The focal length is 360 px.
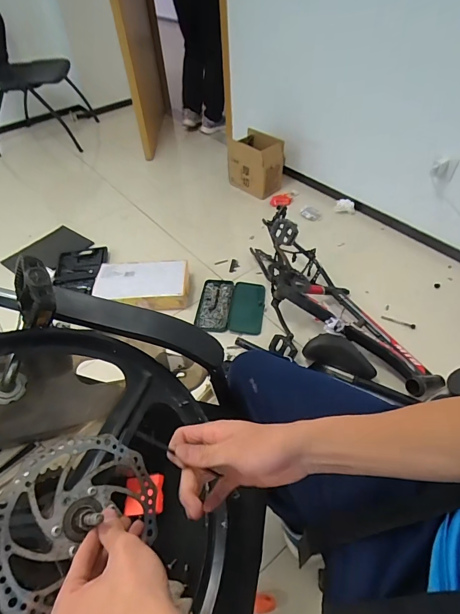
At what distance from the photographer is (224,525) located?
0.469m

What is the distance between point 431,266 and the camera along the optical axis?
4.937ft

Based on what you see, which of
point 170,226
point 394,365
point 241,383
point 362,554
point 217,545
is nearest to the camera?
point 362,554

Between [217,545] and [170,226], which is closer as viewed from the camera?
[217,545]

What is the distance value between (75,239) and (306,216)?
109.5cm

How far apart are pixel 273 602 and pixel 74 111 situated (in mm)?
2717

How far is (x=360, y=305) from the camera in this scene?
1.333 metres

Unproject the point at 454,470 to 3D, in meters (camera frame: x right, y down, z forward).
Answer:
(0.211, 0.153, 0.340)

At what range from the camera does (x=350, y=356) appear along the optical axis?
1130mm

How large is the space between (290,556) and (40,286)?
2.730ft

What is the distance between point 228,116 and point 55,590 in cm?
232.9

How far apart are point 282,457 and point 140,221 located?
1599 mm

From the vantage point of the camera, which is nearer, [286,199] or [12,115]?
[286,199]

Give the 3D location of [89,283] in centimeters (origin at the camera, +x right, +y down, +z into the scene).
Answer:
(-56.7, -9.7, 146.6)

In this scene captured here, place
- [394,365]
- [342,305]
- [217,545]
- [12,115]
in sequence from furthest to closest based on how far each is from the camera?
[12,115]
[342,305]
[394,365]
[217,545]

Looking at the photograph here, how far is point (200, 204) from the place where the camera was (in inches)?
70.19

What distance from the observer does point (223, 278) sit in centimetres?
149.6

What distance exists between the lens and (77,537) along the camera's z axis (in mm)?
330

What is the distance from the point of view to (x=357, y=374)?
1138 millimetres

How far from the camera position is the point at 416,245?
1.590 metres

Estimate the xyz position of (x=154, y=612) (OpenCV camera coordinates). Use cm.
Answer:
(-5.3, 21.6, 25.5)

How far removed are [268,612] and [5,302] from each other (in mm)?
816

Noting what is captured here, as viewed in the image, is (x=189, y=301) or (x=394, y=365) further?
(x=189, y=301)
